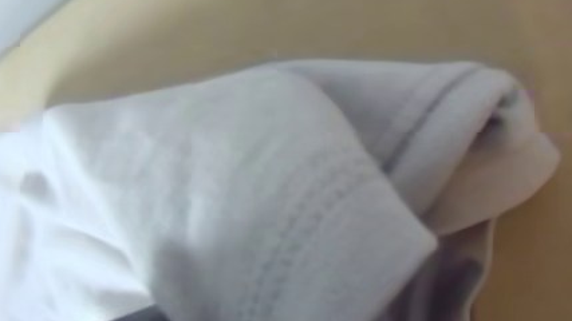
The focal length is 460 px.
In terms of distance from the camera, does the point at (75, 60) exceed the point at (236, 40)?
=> Yes
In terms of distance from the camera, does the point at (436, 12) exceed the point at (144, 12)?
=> No
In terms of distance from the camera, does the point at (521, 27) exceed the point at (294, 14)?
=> No
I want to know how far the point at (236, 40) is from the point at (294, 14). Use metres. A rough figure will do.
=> 0.03 m
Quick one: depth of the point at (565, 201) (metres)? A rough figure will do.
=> 0.13 m
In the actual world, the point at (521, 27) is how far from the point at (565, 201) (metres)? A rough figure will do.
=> 0.06 m
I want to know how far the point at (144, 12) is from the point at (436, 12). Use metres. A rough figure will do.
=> 0.16 m
